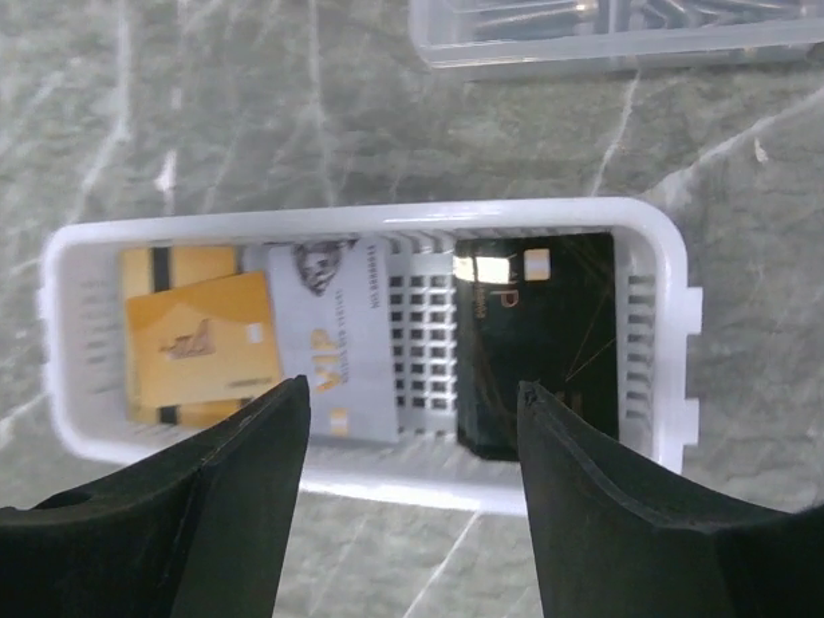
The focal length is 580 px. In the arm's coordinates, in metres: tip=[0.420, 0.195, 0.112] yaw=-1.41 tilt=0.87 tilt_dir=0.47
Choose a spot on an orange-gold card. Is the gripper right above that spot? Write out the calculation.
Orange-gold card: at (201, 325)
Going straight down, the gripper lands at: (490, 356)
Offset right in the picture ≈ -0.134 m
Offset up in the picture ≈ 0.010 m
Picture right, in the arm's axes = (cos(yaw), sin(yaw)) = (cos(-1.41), sin(-1.41)) = (0.160, -0.987)
Picture up, in the arm's axes = (-sin(yaw), cos(yaw)) = (0.987, 0.160)
Move = offset right × picture right + offset up × picture up = -0.134 × (0.160, -0.987) + 0.010 × (0.987, 0.160) = (-0.012, 0.134) m
Goal = tip + move = (0.420, 0.195) + (-0.012, 0.134) = (0.408, 0.329) m
Distance to move = √((-0.012)² + 0.134²) = 0.135 m
Lined up (within 0.02 m)? 0.135 ≥ 0.02, so no
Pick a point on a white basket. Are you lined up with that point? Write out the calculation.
White basket: at (422, 472)
Going straight down, the gripper lands at: (490, 356)
Offset right in the picture ≈ -0.022 m
Offset up in the picture ≈ -0.043 m
Picture right, in the arm's axes = (cos(yaw), sin(yaw)) = (cos(-1.41), sin(-1.41)) = (0.160, -0.987)
Picture up, in the arm's axes = (-sin(yaw), cos(yaw)) = (0.987, 0.160)
Move = offset right × picture right + offset up × picture up = -0.022 × (0.160, -0.987) + (-0.043) × (0.987, 0.160) = (-0.046, 0.015) m
Goal = tip + move = (0.420, 0.195) + (-0.046, 0.015) = (0.374, 0.210) m
Distance to move = √((-0.046)² + 0.015²) = 0.048 m
Lined up (within 0.02 m)? 0.048 ≥ 0.02, so no
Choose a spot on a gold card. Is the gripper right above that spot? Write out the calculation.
Gold card: at (158, 268)
Going straight down, the gripper lands at: (490, 356)
Offset right in the picture ≈ -0.159 m
Offset up in the picture ≈ 0.036 m
Picture right, in the arm's axes = (cos(yaw), sin(yaw)) = (cos(-1.41), sin(-1.41)) = (0.160, -0.987)
Picture up, in the arm's axes = (-sin(yaw), cos(yaw)) = (0.987, 0.160)
Move = offset right × picture right + offset up × picture up = -0.159 × (0.160, -0.987) + 0.036 × (0.987, 0.160) = (0.010, 0.163) m
Goal = tip + move = (0.420, 0.195) + (0.010, 0.163) = (0.430, 0.358) m
Distance to move = √(0.010² + 0.163²) = 0.163 m
Lined up (within 0.02 m)? 0.163 ≥ 0.02, so no
